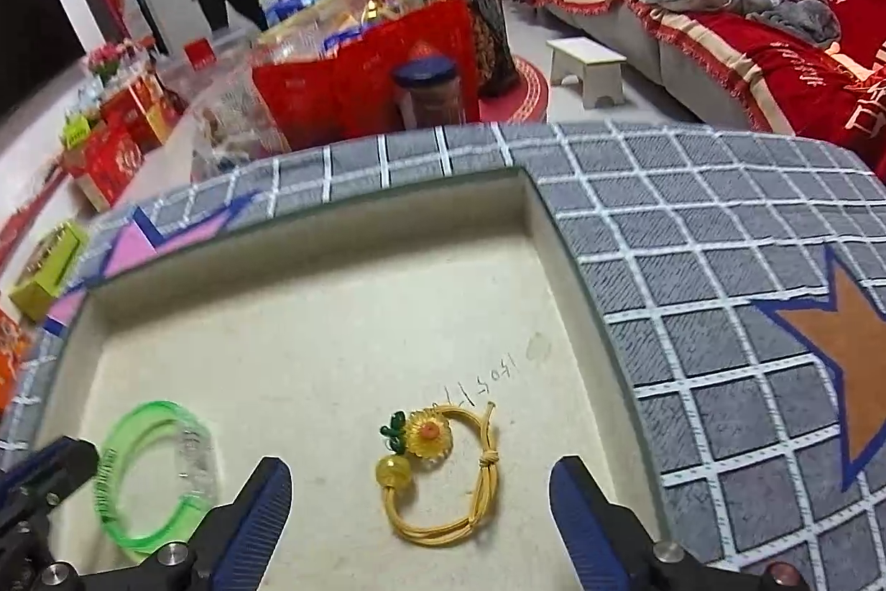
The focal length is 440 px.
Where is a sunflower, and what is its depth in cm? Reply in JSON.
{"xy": [428, 439], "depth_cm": 16.2}
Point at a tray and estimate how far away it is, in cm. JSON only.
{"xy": [296, 329], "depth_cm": 21.7}
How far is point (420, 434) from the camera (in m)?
0.161
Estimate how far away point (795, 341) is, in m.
0.160
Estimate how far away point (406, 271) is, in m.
0.225
